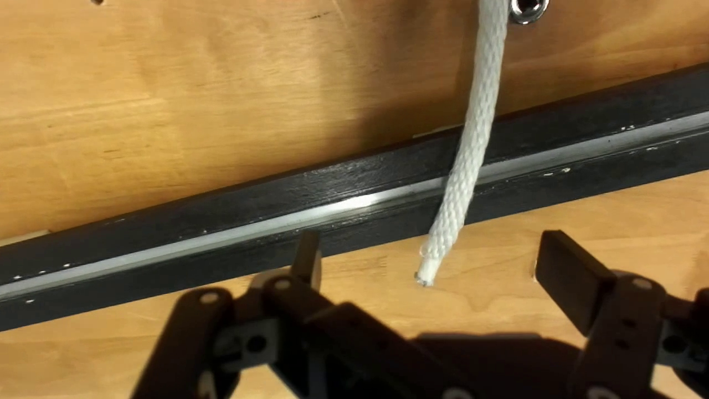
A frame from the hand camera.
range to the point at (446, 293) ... 38.5 cm
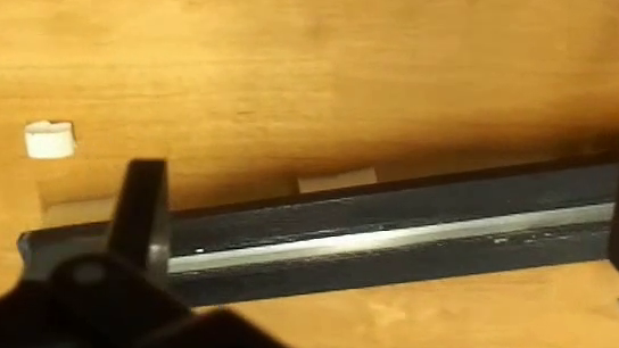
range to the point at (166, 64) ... 52.6 cm
